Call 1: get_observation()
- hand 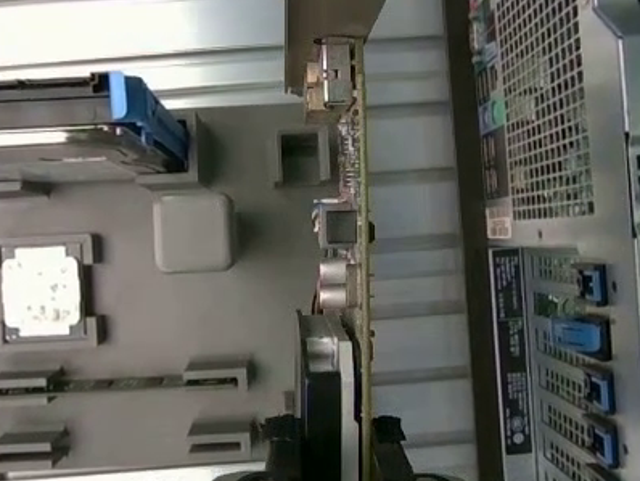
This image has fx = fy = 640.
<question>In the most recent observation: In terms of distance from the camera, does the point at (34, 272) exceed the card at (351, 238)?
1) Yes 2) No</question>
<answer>1</answer>
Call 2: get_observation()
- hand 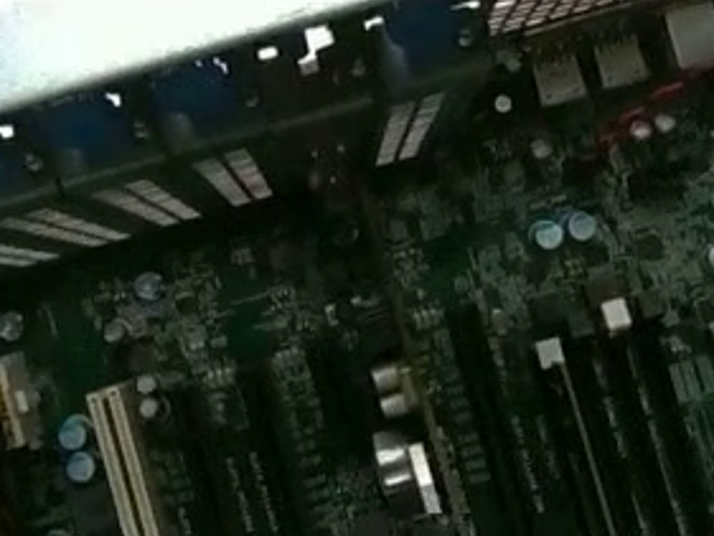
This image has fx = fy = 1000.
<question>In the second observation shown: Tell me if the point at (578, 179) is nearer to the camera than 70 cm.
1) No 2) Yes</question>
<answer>2</answer>
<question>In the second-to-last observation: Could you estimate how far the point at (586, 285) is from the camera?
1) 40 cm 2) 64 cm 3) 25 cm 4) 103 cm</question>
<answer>3</answer>
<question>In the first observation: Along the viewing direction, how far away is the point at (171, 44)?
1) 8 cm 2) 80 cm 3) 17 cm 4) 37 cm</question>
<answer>4</answer>
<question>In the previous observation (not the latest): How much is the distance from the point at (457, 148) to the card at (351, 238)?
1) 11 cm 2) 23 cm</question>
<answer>2</answer>
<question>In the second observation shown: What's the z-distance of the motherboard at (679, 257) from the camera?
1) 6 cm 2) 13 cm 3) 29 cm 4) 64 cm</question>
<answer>3</answer>
